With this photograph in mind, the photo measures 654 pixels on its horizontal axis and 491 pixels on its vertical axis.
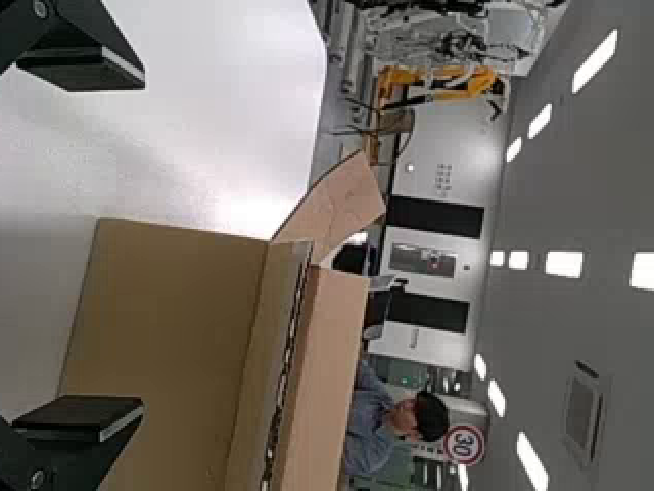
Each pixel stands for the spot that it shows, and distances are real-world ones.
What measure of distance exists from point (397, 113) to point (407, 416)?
3.320 metres

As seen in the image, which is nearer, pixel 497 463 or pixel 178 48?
pixel 178 48

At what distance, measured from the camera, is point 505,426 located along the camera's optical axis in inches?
255.87

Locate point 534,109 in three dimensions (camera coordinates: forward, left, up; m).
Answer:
(7.691, -3.732, 2.447)

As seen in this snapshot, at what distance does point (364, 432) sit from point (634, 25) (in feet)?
15.089

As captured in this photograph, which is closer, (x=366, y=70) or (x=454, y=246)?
(x=366, y=70)

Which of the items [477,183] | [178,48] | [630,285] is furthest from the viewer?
[477,183]

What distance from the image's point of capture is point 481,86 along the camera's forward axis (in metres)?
5.888

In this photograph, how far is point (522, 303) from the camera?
6653 millimetres

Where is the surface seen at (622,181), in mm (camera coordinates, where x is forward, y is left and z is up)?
(3845, -2694, 588)

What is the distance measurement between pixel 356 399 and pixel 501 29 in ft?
12.168

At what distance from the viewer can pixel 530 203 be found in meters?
7.076

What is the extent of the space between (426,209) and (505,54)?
6.532 m

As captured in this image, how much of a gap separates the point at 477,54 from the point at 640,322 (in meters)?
2.525

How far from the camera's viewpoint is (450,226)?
391.00 inches

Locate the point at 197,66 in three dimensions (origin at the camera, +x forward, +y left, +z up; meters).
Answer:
(0.389, 0.112, 0.155)

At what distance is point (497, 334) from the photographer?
8.038m

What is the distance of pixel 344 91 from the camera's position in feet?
14.188

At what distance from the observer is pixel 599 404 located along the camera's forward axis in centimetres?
357.3

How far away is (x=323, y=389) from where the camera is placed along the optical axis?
1.243 ft

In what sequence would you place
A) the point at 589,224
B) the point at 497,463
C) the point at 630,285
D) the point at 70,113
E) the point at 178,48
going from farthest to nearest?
the point at 497,463, the point at 589,224, the point at 630,285, the point at 178,48, the point at 70,113

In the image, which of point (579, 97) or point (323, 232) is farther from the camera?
point (579, 97)

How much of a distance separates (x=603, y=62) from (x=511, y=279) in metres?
3.930
